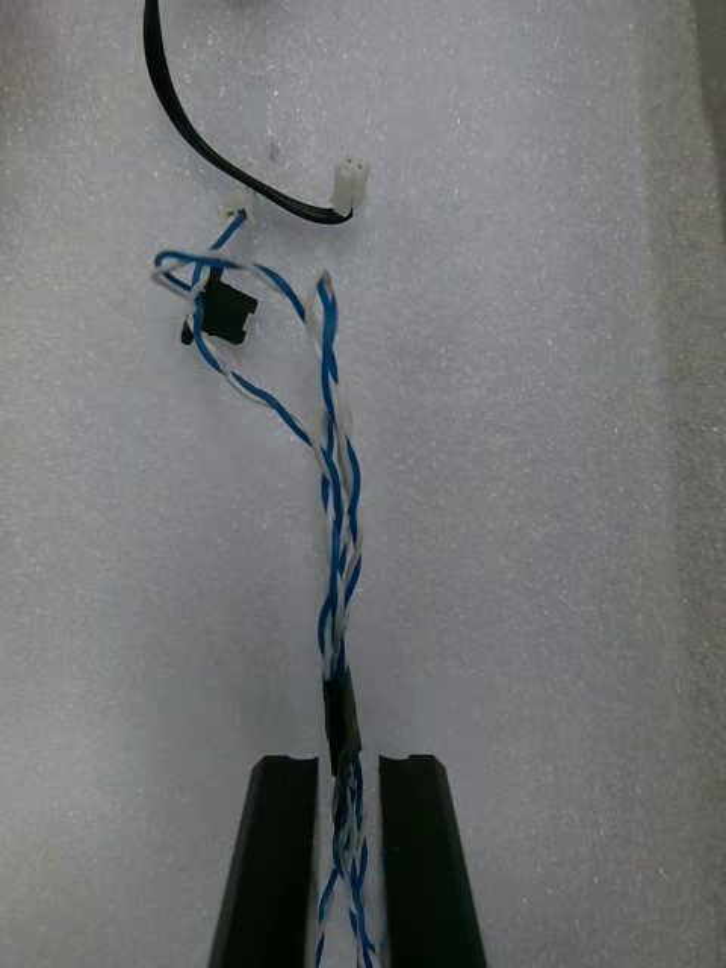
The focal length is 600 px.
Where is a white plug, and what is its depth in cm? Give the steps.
Position in the image: (353, 189)
Opposite edges: (345, 217), (353, 160)
Size in the image = √((353 - 345)² + (217 - 160)²) = 58 px
True size ≈ 1.0 cm
Distance from the camera = focal length × true size / size in the image = 600 × 1.0 / 58 = 10.3 cm
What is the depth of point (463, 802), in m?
0.114
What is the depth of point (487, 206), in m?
0.106
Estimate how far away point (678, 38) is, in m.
0.103
